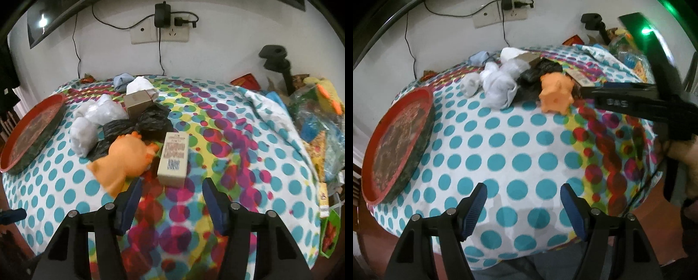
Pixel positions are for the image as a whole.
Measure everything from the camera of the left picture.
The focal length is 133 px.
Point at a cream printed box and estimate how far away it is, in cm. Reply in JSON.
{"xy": [174, 159], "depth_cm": 14.1}
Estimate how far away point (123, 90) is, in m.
0.300
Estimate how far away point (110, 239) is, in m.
0.047
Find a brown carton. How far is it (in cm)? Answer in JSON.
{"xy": [137, 101], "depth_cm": 19.4}
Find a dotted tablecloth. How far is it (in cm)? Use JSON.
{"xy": [64, 172], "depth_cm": 16.1}
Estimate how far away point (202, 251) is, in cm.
9.3
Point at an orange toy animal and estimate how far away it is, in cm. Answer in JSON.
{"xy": [124, 159], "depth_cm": 13.1}
